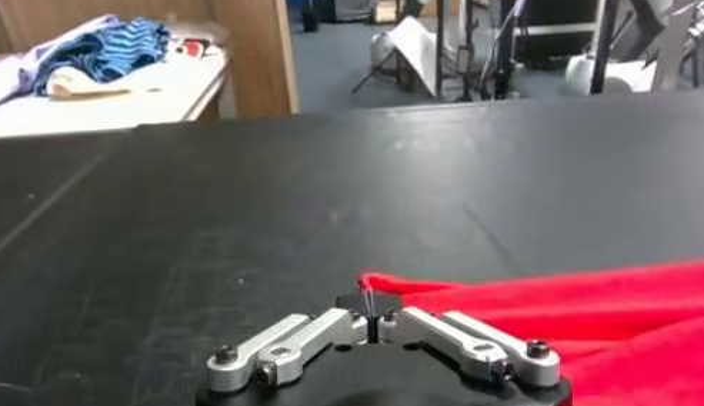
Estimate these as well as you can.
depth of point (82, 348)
0.245 m.

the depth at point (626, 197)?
0.347 m.

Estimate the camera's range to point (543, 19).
3.735 m.

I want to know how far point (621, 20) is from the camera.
2.817 m.

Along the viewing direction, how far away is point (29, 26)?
1.142 m.

